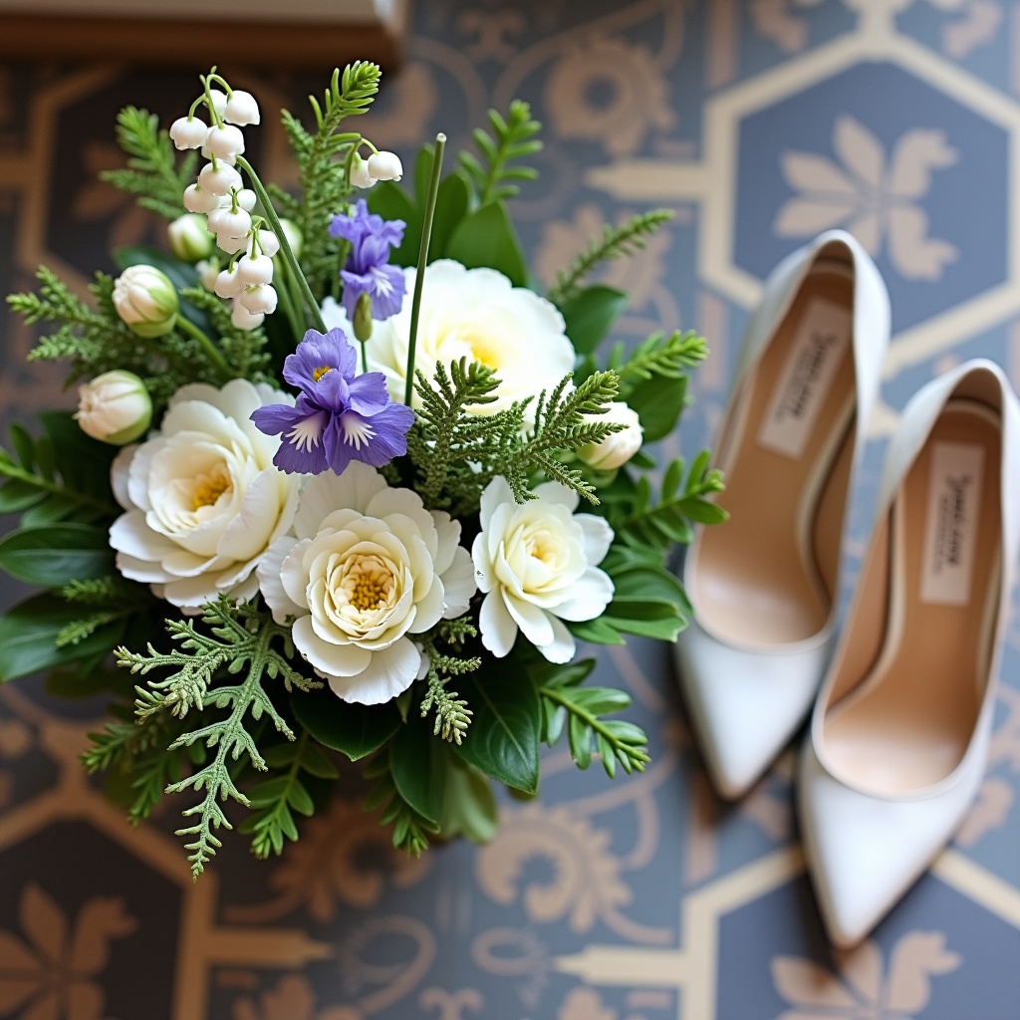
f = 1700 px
[request] Looking at this photo, is the white high heel shoe seen at x=782, y=508 farther from the camera than the green foliage seen at x=240, y=698? True or false?
[reply] true
[request] how far is the flower stem seen at x=422, y=260 from the green foliage seen at x=240, y=698 in real life
In cm, please. Digits only.
[reply] 15.6
[request] between the point at x=600, y=307 and the white rose seen at x=472, y=333 which is further from camera
[reply] point at x=600, y=307
[request] Not the pixel distance, the real one: how far is the white high heel shoe seen at x=782, y=508 from the point at x=47, y=45 in cm? Digits only.
[reply] 44.7
[request] Quick check: how far is the point at x=600, y=307 from the white rose seen at x=472, y=333 in cm? Digits only.
[reply] 10.3
[request] In this image, which is closer: the point at x=745, y=667 or the flower stem seen at x=422, y=260?
[reply] flower stem seen at x=422, y=260
[request] Depth of the point at x=47, y=45 from the viewer in cm? Digits only.
[reply] 88.0
[request] Estimate the distance from the camera to the point at x=729, y=858. In cm, please. Digits only.
[reply] 79.1
